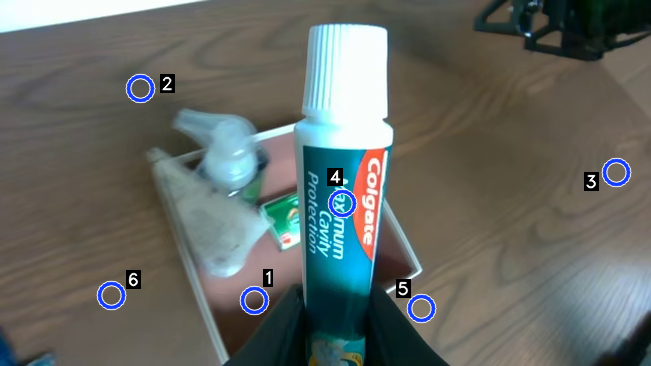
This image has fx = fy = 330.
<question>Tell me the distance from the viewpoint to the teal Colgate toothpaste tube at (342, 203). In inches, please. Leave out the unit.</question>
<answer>2.7</answer>
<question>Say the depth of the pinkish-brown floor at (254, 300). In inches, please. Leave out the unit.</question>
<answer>14.0</answer>
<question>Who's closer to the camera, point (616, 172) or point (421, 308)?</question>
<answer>point (421, 308)</answer>
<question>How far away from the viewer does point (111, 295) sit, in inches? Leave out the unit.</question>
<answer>12.7</answer>
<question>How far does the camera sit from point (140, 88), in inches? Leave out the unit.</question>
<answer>16.3</answer>
